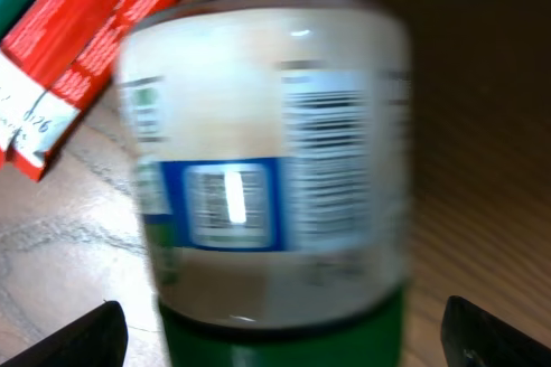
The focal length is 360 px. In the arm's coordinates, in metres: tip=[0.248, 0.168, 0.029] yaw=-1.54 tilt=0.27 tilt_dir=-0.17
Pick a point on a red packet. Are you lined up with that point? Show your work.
Red packet: pixel (13, 110)
Where the gripper would land: (277, 333)
Gap right in the image ≈ -0.078 m
Gap up in the image ≈ 0.058 m
Image right, in the arm's axes = (cos(yaw), sin(yaw)) = (cos(-1.54), sin(-1.54)) = (0.031, -1.000)
Image up, in the arm's axes = (-sin(yaw), cos(yaw)) = (1.000, 0.031)
Move = gap right * image right + gap up * image up = -0.078 * (0.031, -1.000) + 0.058 * (1.000, 0.031) = (0.056, 0.080) m
New position = tip + move = (0.248, 0.168) + (0.056, 0.080) = (0.304, 0.248) m
Distance to move = sqrt(0.056^2 + 0.080^2) = 0.098 m
Lined up (within 0.02 m)? 0.098 >= 0.02, so no
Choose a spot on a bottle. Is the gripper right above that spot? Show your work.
Bottle: pixel (262, 82)
Where the gripper would land: (277, 333)
Gap right in the image ≈ -0.003 m
Gap up in the image ≈ 0.059 m
Image right, in the arm's axes = (cos(yaw), sin(yaw)) = (cos(-1.54), sin(-1.54)) = (0.031, -1.000)
Image up, in the arm's axes = (-sin(yaw), cos(yaw)) = (1.000, 0.031)
Move = gap right * image right + gap up * image up = -0.003 * (0.031, -1.000) + 0.059 * (1.000, 0.031) = (0.059, 0.005) m
New position = tip + move = (0.248, 0.168) + (0.059, 0.005) = (0.307, 0.173) m
Distance to move = sqrt(0.059^2 + 0.005^2) = 0.059 m
Lined up (within 0.02 m)? 0.059 >= 0.02, so no
